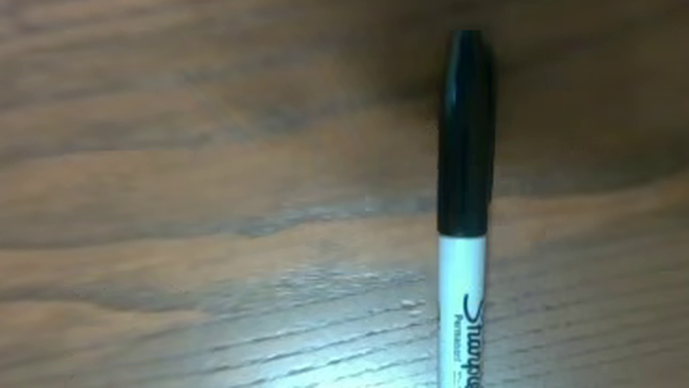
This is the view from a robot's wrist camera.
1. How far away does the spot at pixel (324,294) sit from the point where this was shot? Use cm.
16.7 cm
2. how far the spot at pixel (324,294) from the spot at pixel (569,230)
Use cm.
6.8 cm
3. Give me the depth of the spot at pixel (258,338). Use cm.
17.2 cm
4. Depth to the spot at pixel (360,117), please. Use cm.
16.2 cm
